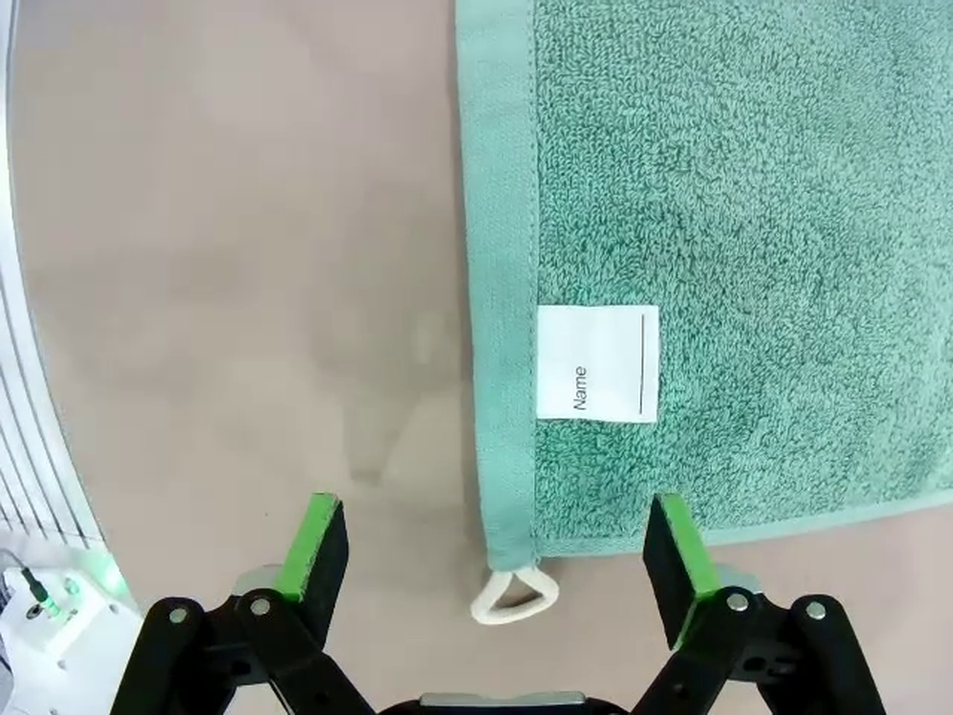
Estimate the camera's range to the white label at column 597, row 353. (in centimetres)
14.0 cm
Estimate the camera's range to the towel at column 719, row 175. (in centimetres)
12.2 cm
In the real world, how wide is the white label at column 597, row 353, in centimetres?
3.3 cm
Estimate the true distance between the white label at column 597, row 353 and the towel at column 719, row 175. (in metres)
0.057 m
